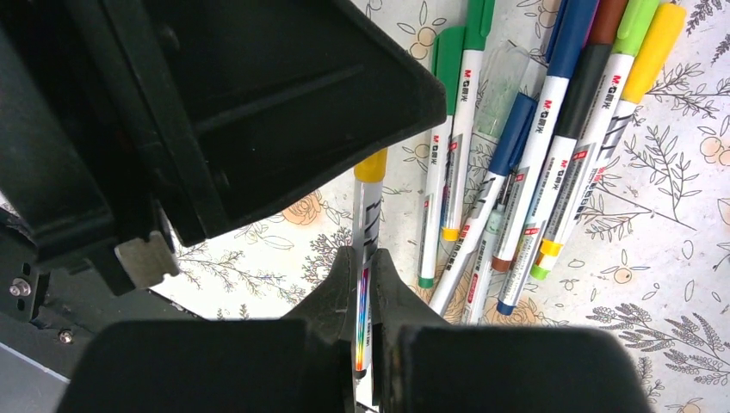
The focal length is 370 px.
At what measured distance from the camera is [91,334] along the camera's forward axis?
0.944 ft

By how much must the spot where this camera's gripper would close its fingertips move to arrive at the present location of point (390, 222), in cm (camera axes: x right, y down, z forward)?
(1.4, -1.1, 7.2)

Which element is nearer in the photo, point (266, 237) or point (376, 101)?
point (376, 101)

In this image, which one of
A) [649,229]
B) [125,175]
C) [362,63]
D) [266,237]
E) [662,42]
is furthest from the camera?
[266,237]

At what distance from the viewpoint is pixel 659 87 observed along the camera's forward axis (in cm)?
17.8

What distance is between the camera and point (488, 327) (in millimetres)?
34

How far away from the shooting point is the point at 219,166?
8.5 cm

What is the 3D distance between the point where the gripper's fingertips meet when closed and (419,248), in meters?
0.080

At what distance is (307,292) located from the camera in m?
0.245

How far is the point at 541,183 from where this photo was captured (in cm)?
18.3

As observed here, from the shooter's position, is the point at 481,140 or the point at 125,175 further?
the point at 481,140

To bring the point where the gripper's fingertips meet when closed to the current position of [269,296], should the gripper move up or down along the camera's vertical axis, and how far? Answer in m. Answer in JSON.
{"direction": "down", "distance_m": 0.040}

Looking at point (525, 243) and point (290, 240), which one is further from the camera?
point (290, 240)

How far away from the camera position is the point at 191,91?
0.255 feet

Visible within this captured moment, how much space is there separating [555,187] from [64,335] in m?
0.365

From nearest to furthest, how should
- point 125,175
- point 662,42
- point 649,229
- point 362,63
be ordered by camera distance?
point 125,175
point 362,63
point 662,42
point 649,229

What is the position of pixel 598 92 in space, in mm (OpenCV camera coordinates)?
(108, -56, 174)

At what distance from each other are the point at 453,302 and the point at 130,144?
20.1 centimetres

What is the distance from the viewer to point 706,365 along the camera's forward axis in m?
0.212

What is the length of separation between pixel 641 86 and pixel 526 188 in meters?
0.068

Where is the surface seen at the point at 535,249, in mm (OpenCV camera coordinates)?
(87, 20, 192)

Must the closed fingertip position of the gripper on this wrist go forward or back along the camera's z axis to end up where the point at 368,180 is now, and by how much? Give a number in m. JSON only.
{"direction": "back", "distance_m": 0.025}

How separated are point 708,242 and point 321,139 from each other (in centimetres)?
21.6

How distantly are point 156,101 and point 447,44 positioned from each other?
152 millimetres

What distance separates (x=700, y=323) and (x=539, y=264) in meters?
0.099

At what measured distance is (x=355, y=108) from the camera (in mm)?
102

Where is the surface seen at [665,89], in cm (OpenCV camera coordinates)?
(14.3, -5.8, 17.7)
